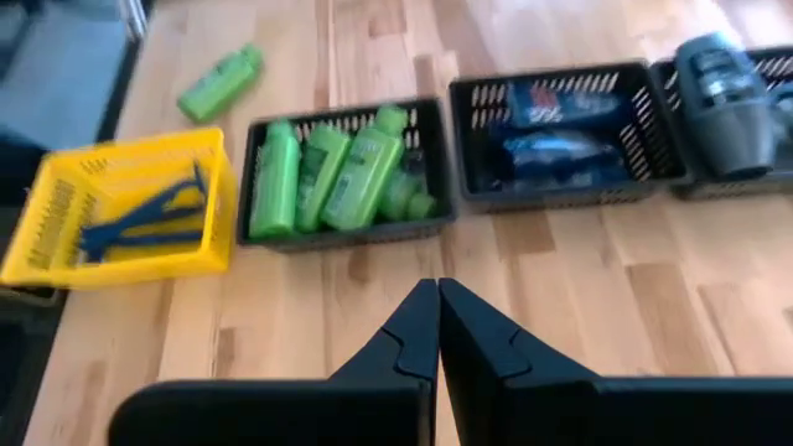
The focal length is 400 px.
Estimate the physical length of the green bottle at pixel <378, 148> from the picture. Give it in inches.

3.9 in.

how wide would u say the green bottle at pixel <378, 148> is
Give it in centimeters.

I'd estimate 3.4 cm.

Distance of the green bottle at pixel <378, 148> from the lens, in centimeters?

Depth: 29.2 cm.

